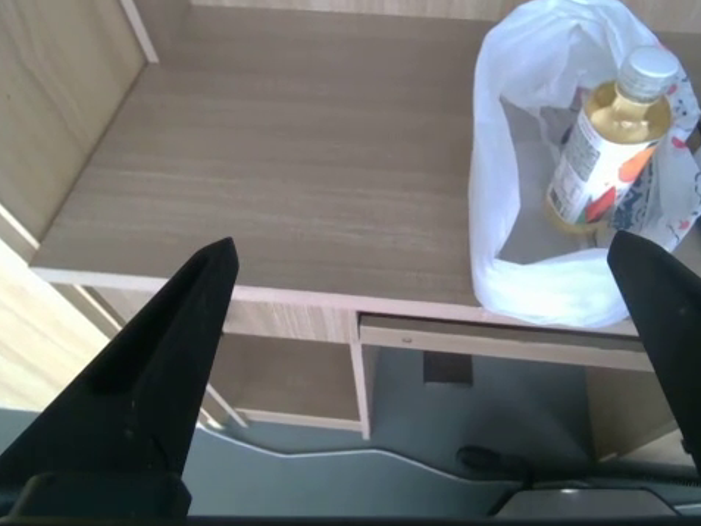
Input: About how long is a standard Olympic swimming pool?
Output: 50 metres
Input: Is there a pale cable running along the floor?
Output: Yes, a pale cable runs along the floor.
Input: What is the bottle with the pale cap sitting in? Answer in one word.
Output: Bag
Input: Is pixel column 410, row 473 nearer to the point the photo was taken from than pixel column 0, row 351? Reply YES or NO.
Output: NO
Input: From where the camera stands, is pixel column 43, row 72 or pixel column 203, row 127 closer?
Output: Pixel column 43, row 72
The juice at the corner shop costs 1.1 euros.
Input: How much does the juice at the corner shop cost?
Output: The juice costs 1.1 euros.
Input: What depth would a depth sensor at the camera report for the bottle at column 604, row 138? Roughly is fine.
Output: 38 centimeters
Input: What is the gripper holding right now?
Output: Nothing, it is empty
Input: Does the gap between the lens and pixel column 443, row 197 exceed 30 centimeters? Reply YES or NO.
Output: YES
